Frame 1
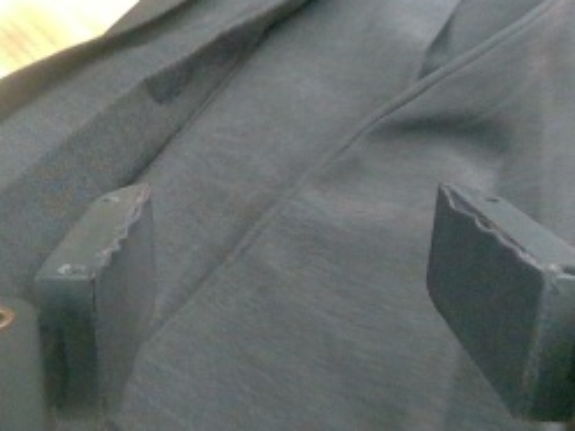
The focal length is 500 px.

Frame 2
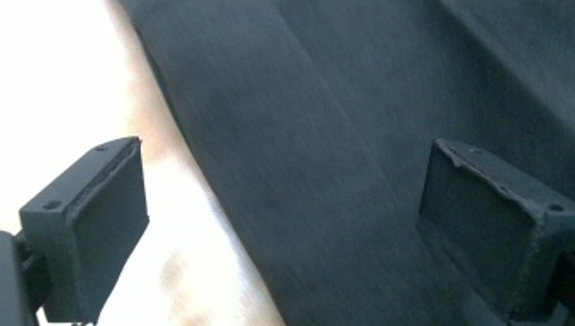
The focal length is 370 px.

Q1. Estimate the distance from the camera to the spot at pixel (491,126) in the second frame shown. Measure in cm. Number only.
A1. 14.2

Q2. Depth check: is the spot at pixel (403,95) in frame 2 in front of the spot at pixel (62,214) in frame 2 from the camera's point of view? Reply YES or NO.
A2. NO

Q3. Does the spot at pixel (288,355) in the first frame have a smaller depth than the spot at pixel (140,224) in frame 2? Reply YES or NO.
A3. NO

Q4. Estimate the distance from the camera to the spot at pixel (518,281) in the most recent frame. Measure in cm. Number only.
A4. 7.2

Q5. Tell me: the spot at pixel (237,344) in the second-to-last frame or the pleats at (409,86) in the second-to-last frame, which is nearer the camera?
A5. spot at pixel (237,344) in the second-to-last frame

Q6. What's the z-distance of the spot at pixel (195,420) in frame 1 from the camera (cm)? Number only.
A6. 18.6

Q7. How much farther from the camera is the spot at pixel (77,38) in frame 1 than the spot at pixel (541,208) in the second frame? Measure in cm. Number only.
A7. 21.3

